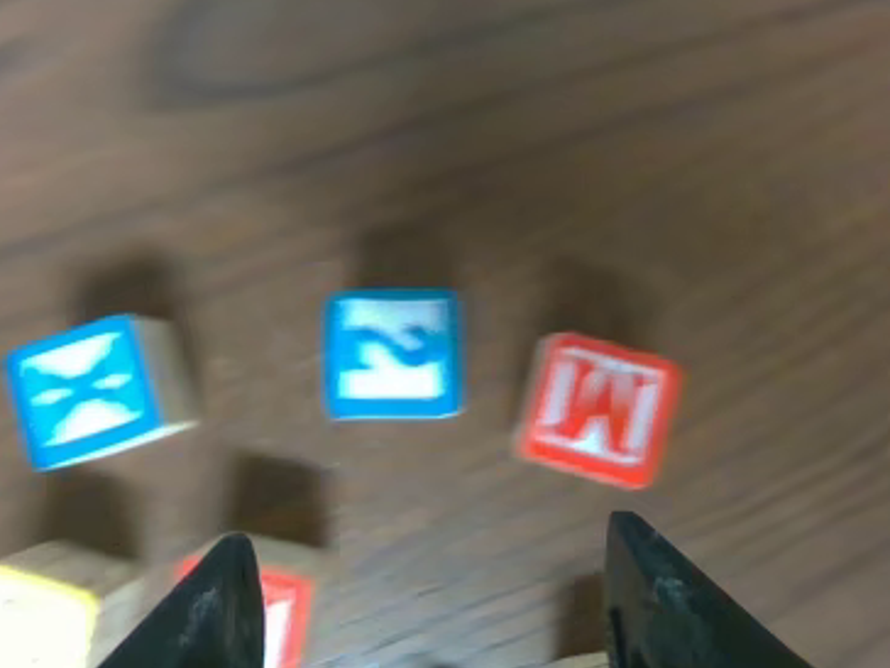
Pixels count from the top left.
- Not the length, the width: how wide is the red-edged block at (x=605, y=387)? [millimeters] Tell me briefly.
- About 32 mm across.
